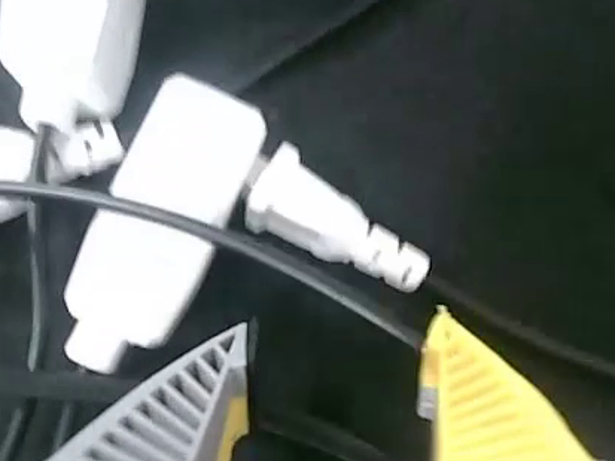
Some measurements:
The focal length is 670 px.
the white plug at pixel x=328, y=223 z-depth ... 5.5 inches
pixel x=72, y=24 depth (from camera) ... 5.7 inches
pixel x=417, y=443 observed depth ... 5.6 inches
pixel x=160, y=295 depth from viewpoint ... 5.1 inches
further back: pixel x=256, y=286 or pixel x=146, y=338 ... pixel x=256, y=286
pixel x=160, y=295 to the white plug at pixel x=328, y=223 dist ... 1.4 inches
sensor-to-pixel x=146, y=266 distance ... 5.1 inches
